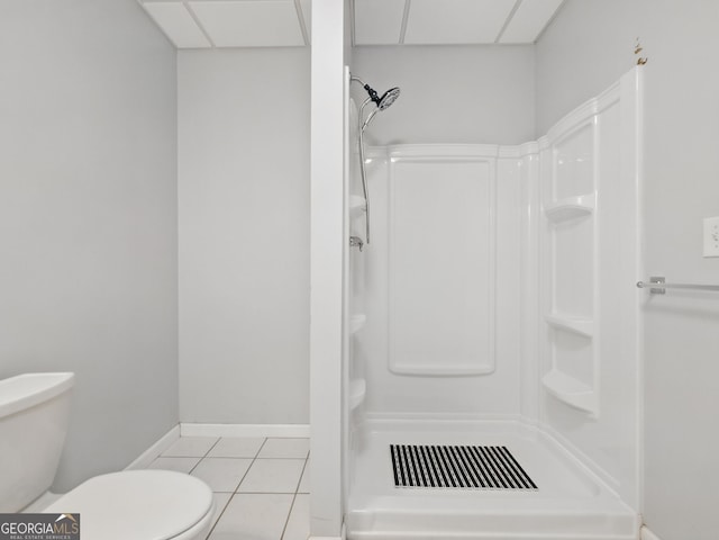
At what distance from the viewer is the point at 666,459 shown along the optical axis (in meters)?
1.27

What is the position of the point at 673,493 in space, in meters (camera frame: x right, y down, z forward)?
(1.05, 0.74, 1.25)

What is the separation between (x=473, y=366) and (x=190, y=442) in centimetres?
173

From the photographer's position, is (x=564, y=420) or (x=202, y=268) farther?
(x=202, y=268)

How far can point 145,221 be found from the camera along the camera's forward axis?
1.95 m

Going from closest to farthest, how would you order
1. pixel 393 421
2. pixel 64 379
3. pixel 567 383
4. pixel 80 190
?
pixel 64 379 < pixel 80 190 < pixel 567 383 < pixel 393 421

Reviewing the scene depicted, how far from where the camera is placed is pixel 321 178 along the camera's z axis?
4.50 feet

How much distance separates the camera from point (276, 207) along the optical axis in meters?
2.28

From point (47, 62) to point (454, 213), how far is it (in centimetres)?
194

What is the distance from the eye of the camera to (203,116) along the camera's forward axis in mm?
2271

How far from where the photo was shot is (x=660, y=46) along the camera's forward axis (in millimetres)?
1291

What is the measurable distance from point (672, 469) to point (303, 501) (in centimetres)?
139

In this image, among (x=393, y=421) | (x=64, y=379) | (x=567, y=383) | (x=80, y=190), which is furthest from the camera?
(x=393, y=421)

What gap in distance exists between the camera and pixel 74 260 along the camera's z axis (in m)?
1.48

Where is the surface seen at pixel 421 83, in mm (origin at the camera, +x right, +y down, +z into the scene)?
(378, -1127, 2262)

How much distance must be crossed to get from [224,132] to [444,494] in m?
2.24

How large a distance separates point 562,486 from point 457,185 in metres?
1.59

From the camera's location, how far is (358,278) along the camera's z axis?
2.19 meters

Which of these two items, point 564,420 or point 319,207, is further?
point 564,420

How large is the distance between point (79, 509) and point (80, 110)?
4.72ft

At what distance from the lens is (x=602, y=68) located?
1.60 meters

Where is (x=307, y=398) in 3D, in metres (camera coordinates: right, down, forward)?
(-0.32, 0.79, 2.29)

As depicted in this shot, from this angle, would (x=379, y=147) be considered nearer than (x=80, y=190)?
No
